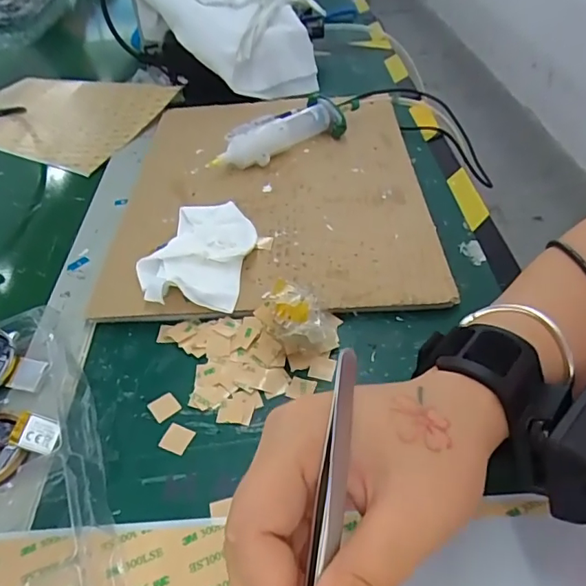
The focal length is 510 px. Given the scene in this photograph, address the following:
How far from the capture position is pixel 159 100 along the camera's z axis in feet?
1.94

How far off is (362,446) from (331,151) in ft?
1.19

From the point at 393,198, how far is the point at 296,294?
16.4cm

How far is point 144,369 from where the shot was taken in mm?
322

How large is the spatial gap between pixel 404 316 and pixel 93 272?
0.771 feet

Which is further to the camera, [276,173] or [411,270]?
[276,173]

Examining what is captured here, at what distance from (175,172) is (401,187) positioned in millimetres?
209

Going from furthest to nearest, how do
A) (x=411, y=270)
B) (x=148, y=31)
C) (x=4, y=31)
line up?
(x=4, y=31)
(x=148, y=31)
(x=411, y=270)

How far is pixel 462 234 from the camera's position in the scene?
402mm

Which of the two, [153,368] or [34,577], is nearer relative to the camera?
[34,577]

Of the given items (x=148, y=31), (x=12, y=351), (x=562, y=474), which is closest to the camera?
(x=562, y=474)

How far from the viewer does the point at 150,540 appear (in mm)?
244

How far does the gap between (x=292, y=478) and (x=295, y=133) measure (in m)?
0.38

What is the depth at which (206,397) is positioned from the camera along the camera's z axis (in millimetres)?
302

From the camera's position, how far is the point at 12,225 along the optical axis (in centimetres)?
47.1

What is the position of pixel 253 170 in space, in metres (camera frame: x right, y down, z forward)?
(-0.036, -0.112, 0.469)

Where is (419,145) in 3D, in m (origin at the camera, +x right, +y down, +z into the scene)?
(0.126, -0.146, 0.509)

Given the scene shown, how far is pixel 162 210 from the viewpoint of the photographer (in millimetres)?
435

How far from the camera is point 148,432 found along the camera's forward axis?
0.945 ft

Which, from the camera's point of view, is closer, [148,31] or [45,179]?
[45,179]

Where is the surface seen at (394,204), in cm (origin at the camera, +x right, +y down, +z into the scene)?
(8.3, -7.2, 41.8)

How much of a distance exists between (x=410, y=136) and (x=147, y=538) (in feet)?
1.42

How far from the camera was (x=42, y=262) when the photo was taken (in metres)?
0.42
